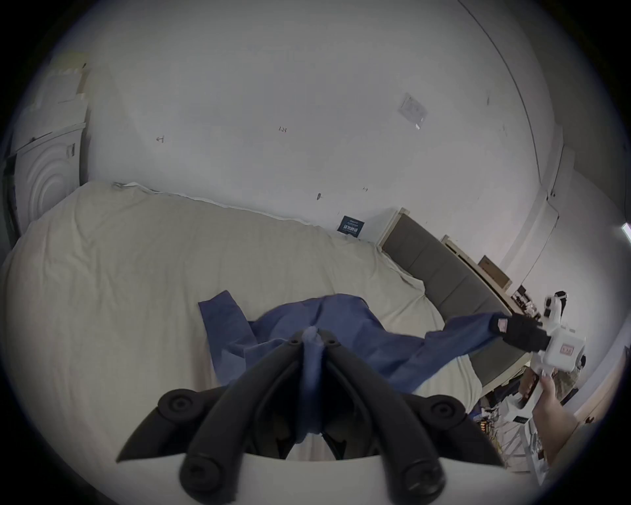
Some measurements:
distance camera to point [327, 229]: 1.218 m
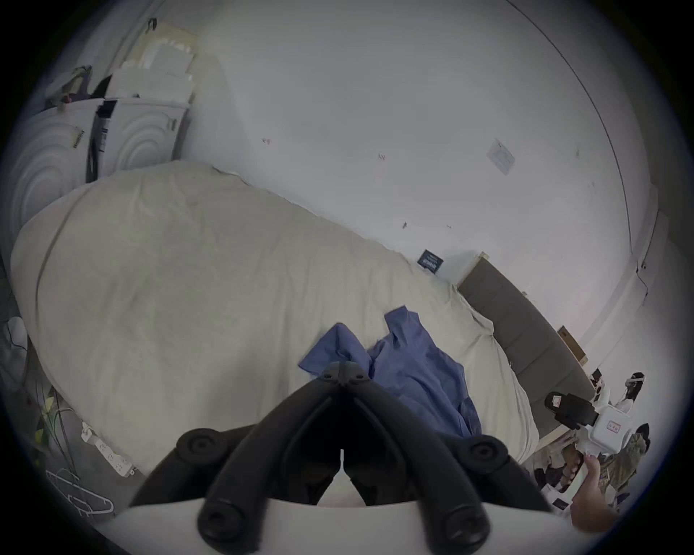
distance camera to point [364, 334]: 0.503 m
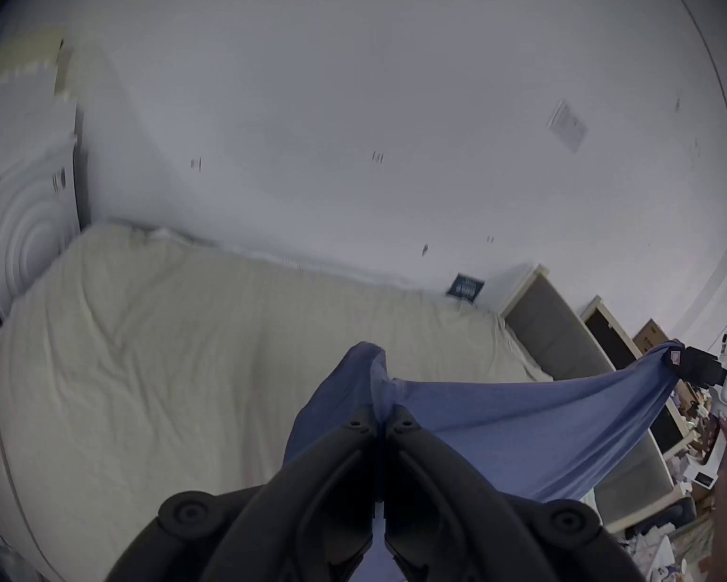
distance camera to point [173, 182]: 0.827 m
